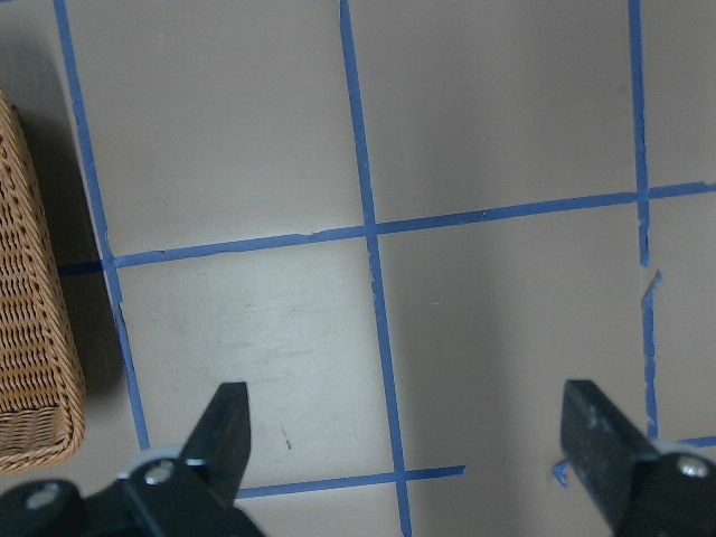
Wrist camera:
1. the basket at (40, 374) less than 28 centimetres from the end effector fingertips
No
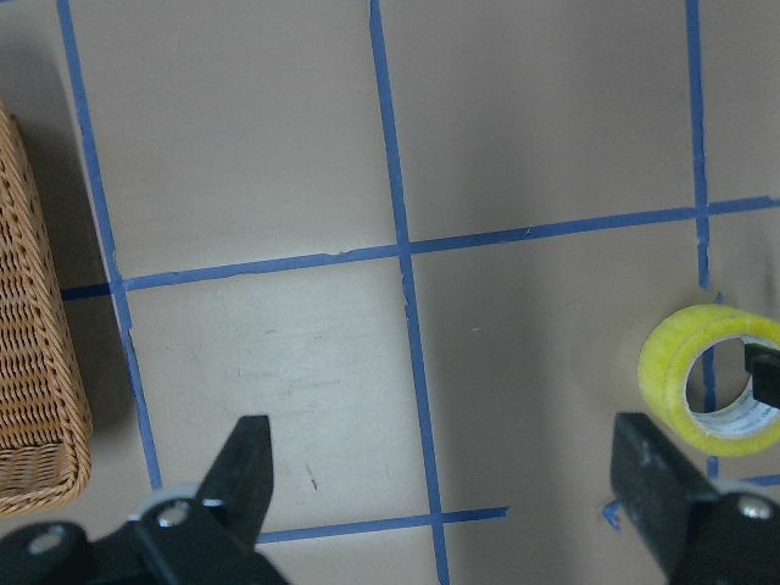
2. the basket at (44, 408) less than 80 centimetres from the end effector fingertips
Yes
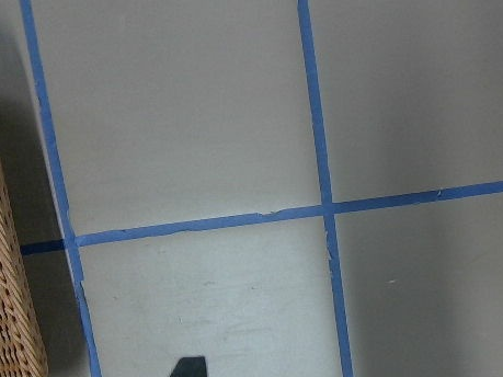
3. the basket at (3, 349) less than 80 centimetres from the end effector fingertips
Yes
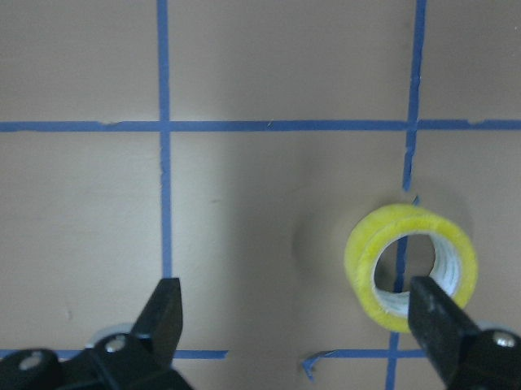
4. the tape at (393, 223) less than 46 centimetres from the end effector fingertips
Yes
